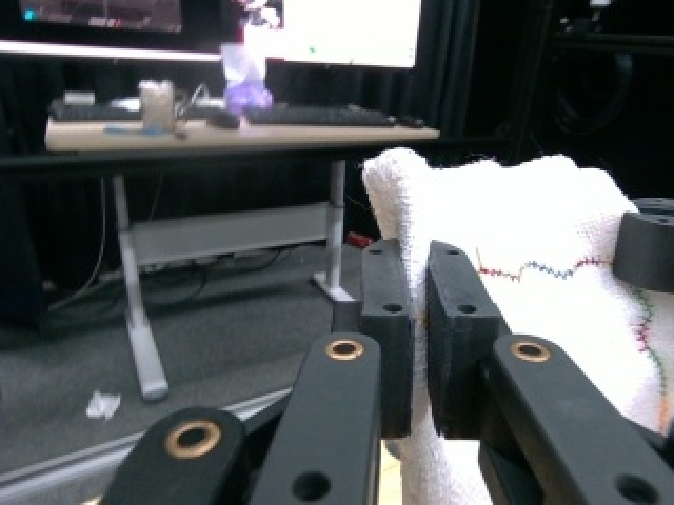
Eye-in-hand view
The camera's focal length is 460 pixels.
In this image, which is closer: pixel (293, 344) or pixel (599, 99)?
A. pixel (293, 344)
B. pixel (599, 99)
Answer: B
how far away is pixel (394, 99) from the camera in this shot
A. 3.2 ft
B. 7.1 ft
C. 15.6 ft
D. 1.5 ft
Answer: B
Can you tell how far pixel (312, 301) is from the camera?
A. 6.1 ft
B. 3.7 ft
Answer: A
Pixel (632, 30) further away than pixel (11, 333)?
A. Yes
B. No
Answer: B
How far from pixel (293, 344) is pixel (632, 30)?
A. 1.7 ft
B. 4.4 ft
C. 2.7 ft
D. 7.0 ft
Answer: B
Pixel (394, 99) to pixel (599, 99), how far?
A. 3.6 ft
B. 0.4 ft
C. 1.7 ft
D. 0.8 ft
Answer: A
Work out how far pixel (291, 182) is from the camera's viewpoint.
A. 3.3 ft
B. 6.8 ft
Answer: B
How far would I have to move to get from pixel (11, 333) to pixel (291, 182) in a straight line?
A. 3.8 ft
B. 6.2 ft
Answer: A
